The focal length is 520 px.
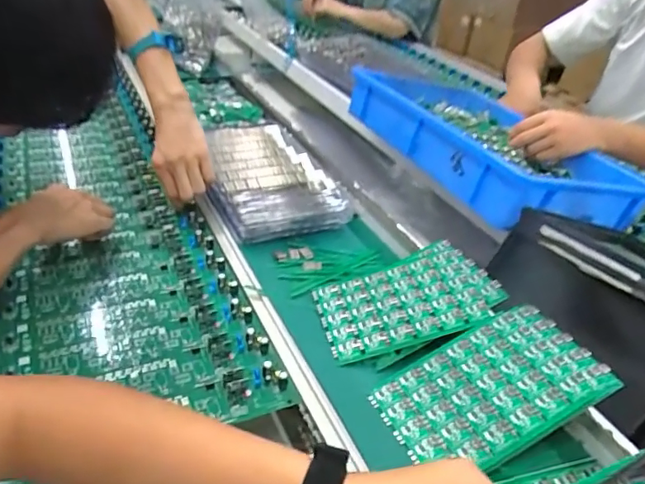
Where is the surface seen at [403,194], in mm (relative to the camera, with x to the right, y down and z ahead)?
(147, -87, 963)

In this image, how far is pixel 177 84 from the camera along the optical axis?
69.7cm

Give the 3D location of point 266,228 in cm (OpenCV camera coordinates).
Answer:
(-7.2, -1.7, 66.5)

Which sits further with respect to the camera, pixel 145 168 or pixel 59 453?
pixel 145 168

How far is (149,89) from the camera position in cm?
72.4

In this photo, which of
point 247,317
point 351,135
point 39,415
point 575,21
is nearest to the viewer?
point 39,415

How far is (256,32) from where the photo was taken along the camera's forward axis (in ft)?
4.51

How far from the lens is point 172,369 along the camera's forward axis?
0.51m

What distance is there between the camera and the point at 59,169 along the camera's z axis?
83.4 centimetres

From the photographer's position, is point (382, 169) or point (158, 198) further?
point (382, 169)

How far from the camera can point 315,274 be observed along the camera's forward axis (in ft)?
2.04

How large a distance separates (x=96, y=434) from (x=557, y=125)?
0.76 m

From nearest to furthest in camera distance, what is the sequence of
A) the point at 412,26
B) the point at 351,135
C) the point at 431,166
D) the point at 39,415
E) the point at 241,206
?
the point at 39,415, the point at 241,206, the point at 431,166, the point at 351,135, the point at 412,26

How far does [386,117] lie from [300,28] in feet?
3.22

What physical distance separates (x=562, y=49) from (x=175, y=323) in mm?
995

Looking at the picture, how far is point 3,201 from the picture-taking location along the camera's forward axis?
0.71 metres

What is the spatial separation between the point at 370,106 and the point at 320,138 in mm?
516

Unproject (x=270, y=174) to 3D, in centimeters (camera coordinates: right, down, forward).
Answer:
(-7.5, -9.7, 75.1)

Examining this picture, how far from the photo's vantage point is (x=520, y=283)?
0.64 metres

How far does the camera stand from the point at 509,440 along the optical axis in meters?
0.44

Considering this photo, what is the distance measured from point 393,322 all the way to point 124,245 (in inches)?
13.98

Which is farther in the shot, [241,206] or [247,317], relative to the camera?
[241,206]

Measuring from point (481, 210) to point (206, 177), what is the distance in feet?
1.17
